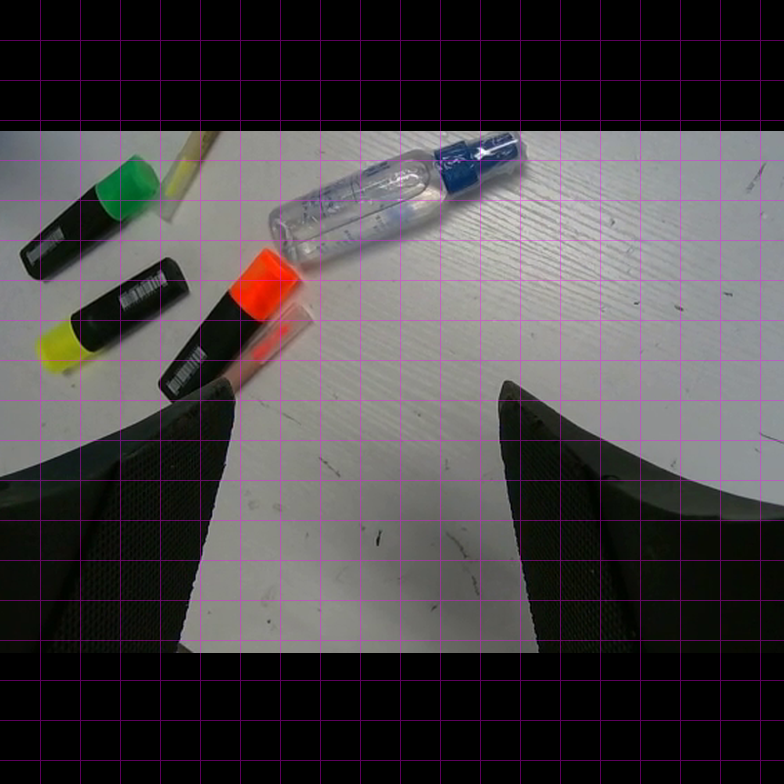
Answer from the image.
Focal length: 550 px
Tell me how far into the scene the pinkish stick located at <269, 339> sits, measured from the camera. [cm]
30.3cm.

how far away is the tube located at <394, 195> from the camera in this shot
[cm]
26.3cm.

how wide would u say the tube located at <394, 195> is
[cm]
3.5cm.

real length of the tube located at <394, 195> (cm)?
13.1cm.

